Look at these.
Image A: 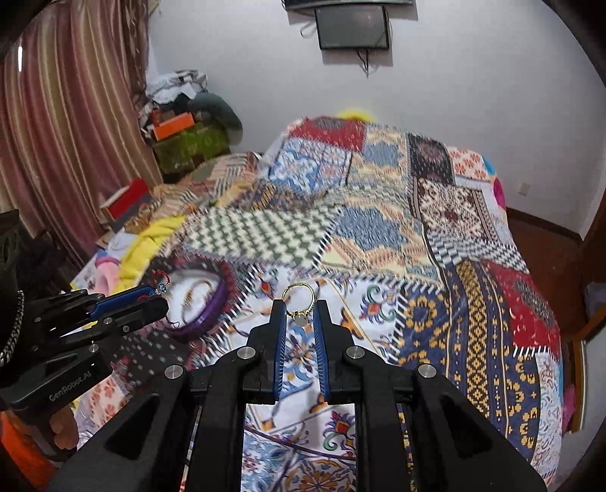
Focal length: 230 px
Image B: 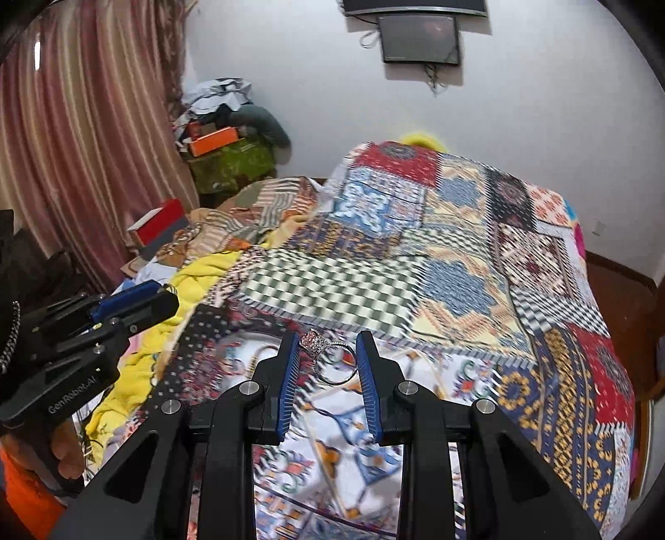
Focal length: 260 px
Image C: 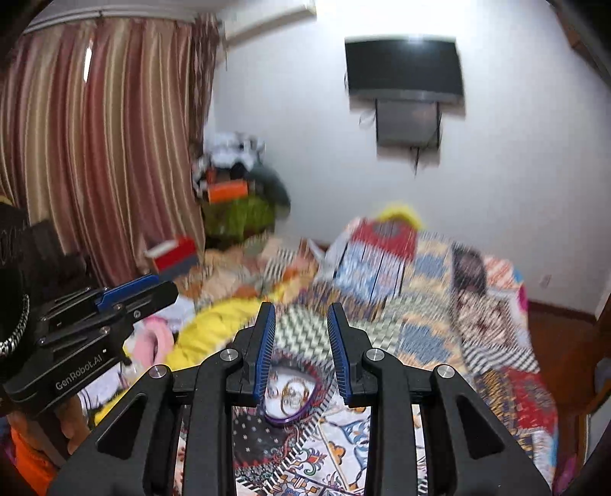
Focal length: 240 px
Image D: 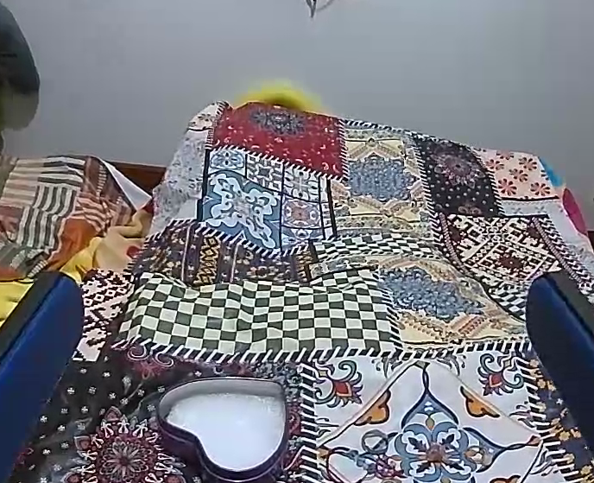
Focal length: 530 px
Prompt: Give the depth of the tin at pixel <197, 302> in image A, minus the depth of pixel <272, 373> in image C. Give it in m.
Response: -0.084 meters

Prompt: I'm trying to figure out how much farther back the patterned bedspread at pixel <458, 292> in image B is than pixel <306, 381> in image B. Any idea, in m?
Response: 0.064 meters

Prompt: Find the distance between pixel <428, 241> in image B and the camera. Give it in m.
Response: 0.473 meters

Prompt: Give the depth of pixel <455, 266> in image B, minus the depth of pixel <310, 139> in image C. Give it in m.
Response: -1.179 meters

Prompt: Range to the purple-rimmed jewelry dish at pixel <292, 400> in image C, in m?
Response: 0.315 meters

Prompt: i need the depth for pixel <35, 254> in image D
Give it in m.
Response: 0.920 meters

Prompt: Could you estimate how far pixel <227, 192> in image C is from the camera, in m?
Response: 1.532 meters

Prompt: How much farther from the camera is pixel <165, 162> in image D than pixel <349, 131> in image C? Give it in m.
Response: 0.388 meters

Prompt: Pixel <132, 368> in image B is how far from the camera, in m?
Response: 0.389 meters

